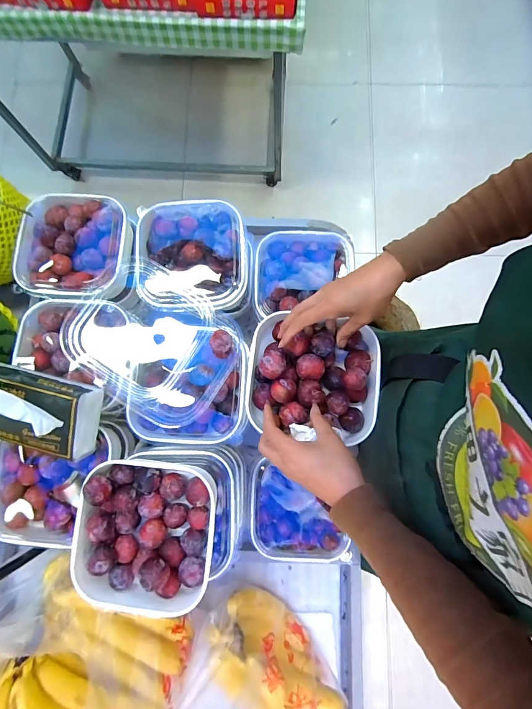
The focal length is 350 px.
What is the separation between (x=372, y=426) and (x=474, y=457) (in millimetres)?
213

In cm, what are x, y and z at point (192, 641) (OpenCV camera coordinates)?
(-11.0, 42.8, 53.7)

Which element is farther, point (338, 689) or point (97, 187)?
point (97, 187)

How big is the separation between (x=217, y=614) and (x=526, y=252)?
0.642 meters

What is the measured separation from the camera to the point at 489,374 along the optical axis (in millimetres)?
213

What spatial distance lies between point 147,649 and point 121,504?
27.4 centimetres

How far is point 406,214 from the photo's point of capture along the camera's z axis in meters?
1.418

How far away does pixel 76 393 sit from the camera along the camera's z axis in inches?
17.59

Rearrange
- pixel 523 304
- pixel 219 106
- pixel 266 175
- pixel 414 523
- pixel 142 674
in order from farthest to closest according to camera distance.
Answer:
pixel 219 106 → pixel 266 175 → pixel 142 674 → pixel 414 523 → pixel 523 304

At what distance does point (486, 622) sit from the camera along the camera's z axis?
270mm

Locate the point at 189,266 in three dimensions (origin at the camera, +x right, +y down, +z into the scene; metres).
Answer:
(-0.118, -0.135, 0.539)

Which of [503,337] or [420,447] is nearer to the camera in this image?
[503,337]

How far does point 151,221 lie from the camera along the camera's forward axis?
0.556 metres

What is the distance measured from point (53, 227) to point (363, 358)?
1.681 feet

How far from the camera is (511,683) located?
0.797ft

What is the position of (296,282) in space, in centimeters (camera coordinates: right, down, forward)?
(5.2, -12.2, 59.4)

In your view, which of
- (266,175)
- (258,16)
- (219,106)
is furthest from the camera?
(219,106)

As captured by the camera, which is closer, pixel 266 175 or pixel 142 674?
pixel 142 674

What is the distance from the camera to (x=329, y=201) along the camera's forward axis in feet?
4.903

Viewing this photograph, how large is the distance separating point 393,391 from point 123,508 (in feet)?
1.156

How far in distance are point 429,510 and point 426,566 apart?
4.7 centimetres

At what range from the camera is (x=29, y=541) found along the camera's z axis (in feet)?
1.621

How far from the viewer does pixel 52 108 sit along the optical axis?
170.4 cm
